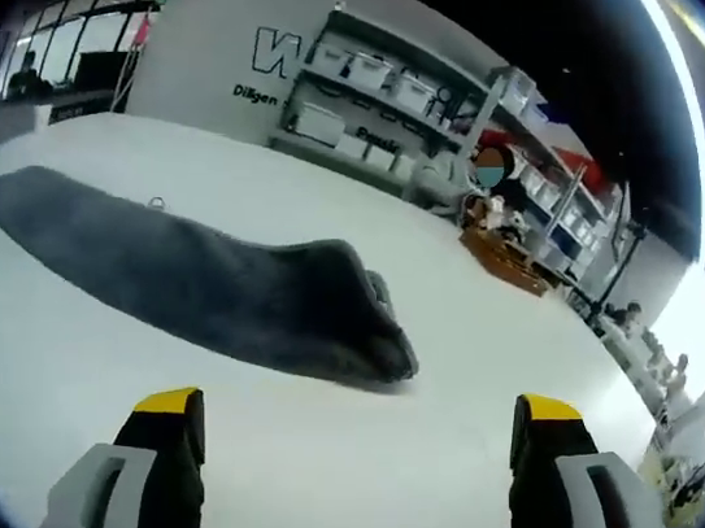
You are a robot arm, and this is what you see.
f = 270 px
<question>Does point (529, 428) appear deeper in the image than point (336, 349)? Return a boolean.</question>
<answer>False</answer>
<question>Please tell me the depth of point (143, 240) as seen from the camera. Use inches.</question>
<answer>9.6</answer>
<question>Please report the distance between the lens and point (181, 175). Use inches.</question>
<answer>17.5</answer>
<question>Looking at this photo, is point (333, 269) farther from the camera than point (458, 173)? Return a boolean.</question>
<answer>False</answer>
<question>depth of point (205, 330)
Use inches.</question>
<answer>8.1</answer>
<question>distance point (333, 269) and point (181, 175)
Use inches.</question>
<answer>16.2</answer>
